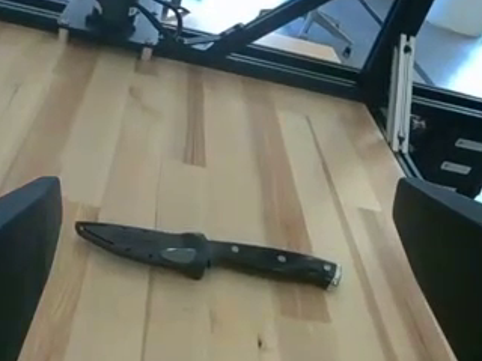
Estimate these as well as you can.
Operator: In which lateral direction, left or right, does the knife sit relative to the gripper?
Robot: left
Operator: how much up/down does the arm need to go, in the gripper's frame, to face the knife straight on
(Unit: inches)
Robot: down by 6.1
Operator: Determine the axial distance between the fingertips and the knife. (Unit: inches)
Robot: 7.7
